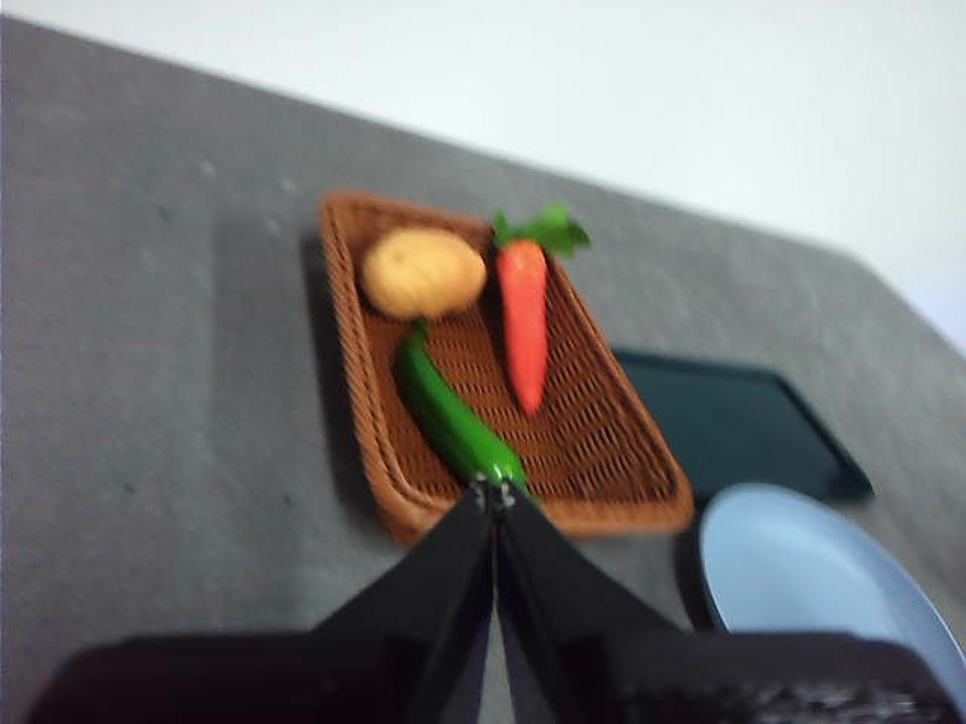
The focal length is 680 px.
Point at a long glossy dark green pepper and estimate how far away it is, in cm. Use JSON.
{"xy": [447, 412], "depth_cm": 39.5}
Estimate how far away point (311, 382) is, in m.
0.422
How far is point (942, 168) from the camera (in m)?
1.068
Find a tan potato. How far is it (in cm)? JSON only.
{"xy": [423, 270], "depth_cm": 45.7}
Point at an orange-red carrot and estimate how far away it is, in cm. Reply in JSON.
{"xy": [521, 320], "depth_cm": 48.6}
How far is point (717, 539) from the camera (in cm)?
45.6
